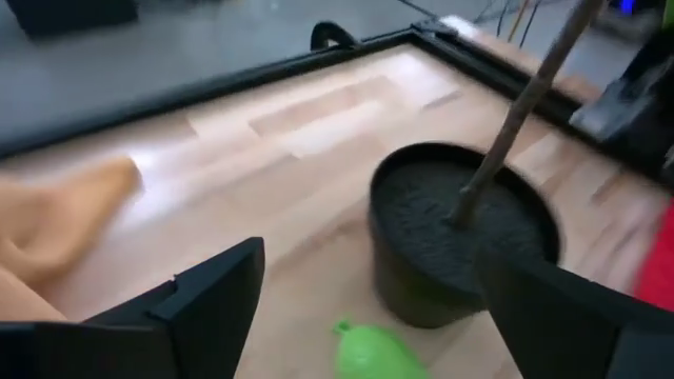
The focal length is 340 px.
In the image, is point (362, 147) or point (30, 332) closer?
point (30, 332)

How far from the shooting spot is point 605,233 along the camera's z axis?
39.1 cm

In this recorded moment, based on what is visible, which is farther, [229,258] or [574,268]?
[574,268]

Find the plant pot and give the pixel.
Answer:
[442, 253]

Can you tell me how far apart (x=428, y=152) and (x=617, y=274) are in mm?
251

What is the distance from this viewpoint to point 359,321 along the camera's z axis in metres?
0.276

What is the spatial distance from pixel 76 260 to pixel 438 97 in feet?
1.701

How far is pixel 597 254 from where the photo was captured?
365 millimetres

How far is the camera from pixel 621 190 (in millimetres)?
445

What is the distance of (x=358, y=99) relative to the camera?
20.72 inches

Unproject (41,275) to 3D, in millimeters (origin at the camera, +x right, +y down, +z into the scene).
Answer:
(-214, 59, 241)

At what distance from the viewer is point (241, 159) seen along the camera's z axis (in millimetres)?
393

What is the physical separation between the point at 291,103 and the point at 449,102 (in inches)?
10.10

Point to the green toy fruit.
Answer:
[376, 354]

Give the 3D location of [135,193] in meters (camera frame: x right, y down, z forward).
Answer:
(-0.203, 0.000, 0.337)

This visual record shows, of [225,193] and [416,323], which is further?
[225,193]

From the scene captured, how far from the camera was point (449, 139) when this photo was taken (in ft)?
1.595

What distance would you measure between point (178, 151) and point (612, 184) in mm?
555

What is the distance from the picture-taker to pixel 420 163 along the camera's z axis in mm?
282
